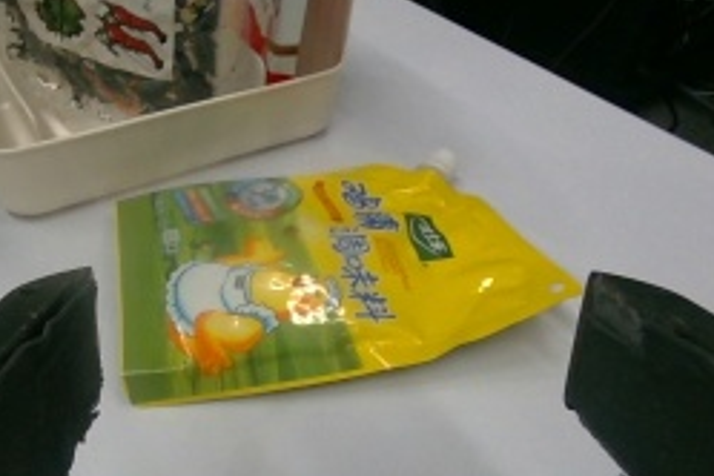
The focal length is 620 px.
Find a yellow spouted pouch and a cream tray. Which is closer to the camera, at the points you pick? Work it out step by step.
Yellow spouted pouch: at (308, 279), depth ≈ 28.6 cm
Cream tray: at (50, 170), depth ≈ 31.8 cm
Depths: 28.6 < 31.8
Answer: yellow spouted pouch
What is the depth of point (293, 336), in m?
0.267
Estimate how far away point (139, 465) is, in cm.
24.2
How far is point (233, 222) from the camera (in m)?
0.315
